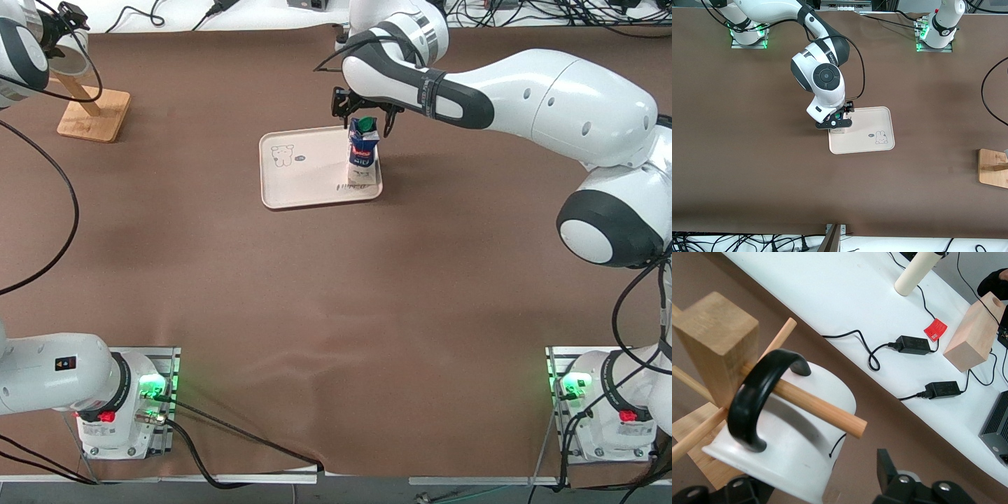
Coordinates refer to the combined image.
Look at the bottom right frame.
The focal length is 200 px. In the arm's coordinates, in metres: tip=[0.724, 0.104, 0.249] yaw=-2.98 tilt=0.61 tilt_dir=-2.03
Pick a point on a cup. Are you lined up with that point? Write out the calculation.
Cup: at (788, 435)
Where the gripper would land if it went straight down: (828, 457)
Gap right in the image ≈ -0.039 m
Gap up in the image ≈ 0.011 m
Image right, in the arm's axes = (cos(yaw), sin(yaw)) = (cos(-2.98), sin(-2.98)) = (-0.987, -0.161)
Image up, in the arm's axes = (-sin(yaw), cos(yaw)) = (0.161, -0.987)
Move = gap right × image right + gap up × image up = -0.039 × (-0.987, -0.161) + 0.011 × (0.161, -0.987) = (0.040, -0.005) m
Target = tip + move = (0.724, 0.104) + (0.040, -0.005) = (0.764, 0.099) m
Distance to move = √(0.040² + (-0.005)²) = 0.040 m
Lined up (within 0.02 m)? 0.040 ≥ 0.02, so no
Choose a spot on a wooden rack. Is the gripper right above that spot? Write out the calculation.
Wooden rack: at (717, 331)
Where the gripper would land if it went straight down: (828, 457)
Gap right in the image ≈ -0.079 m
Gap up in the image ≈ 0.050 m
Image right, in the arm's axes = (cos(yaw), sin(yaw)) = (cos(-2.98), sin(-2.98)) = (-0.987, -0.161)
Image up, in the arm's axes = (-sin(yaw), cos(yaw)) = (0.161, -0.987)
Move = gap right × image right + gap up × image up = -0.079 × (-0.987, -0.161) + 0.050 × (0.161, -0.987) = (0.086, -0.037) m
Target = tip + move = (0.724, 0.104) + (0.086, -0.037) = (0.810, 0.067) m
Distance to move = √(0.086² + (-0.037)²) = 0.094 m
Lined up (within 0.02 m)? 0.094 ≥ 0.02, so no
